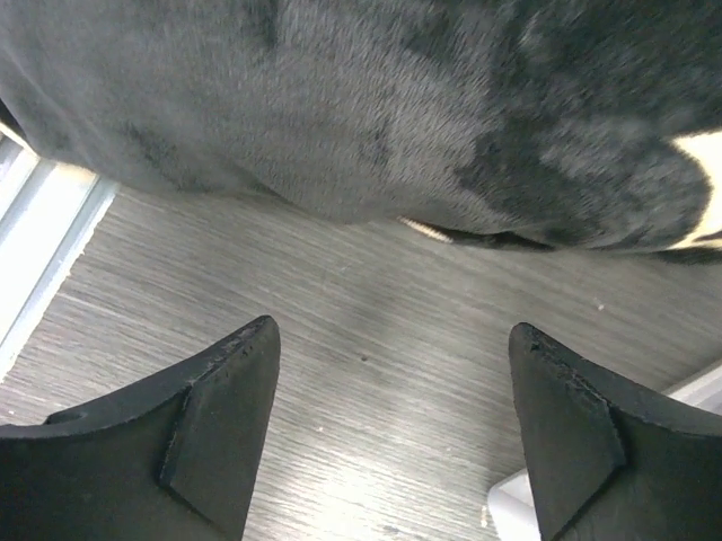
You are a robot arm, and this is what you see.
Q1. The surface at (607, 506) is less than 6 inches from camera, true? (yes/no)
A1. yes

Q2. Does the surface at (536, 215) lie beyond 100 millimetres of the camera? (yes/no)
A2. yes

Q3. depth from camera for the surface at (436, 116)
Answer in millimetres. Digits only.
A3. 147

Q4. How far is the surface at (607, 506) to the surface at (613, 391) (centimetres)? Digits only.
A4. 2

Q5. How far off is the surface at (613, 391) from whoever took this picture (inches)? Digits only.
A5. 3

